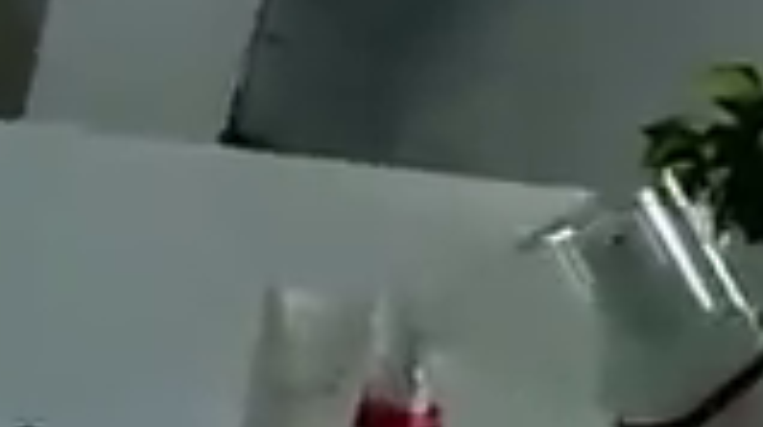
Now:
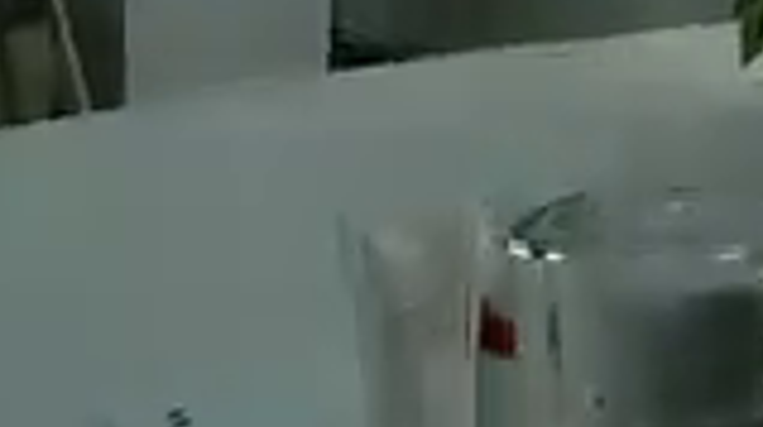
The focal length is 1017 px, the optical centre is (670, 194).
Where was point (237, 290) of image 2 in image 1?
[111, 329]
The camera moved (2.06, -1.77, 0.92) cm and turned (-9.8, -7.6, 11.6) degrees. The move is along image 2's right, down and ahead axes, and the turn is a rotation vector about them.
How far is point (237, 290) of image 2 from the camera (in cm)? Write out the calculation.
In image 1: (111, 329)
Lens distortion: too large to triangulate
Estimated depth ≈ 66.0 cm
